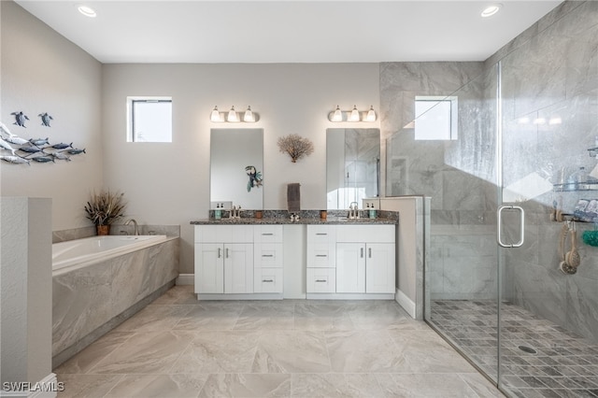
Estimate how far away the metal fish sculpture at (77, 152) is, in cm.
318.1
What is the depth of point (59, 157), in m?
3.010
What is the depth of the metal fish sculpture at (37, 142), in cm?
272.9
